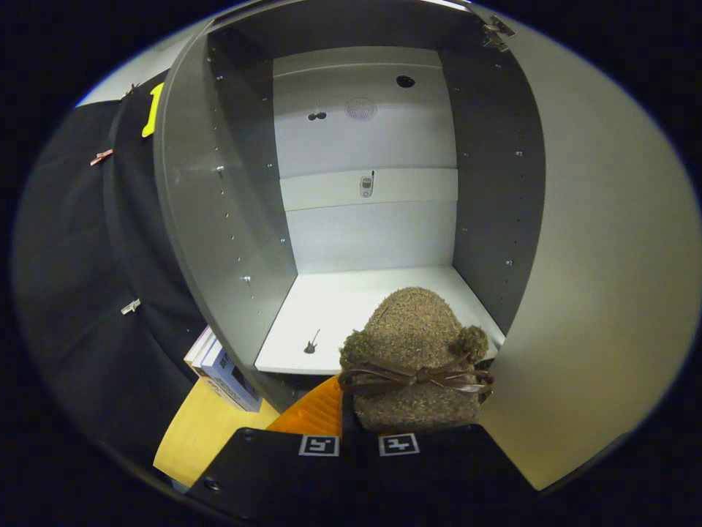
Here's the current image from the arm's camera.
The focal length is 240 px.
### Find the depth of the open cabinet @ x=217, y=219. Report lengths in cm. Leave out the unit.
22.7

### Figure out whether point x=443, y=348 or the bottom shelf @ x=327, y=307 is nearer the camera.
point x=443, y=348

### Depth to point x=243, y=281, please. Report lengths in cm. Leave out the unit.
27.8

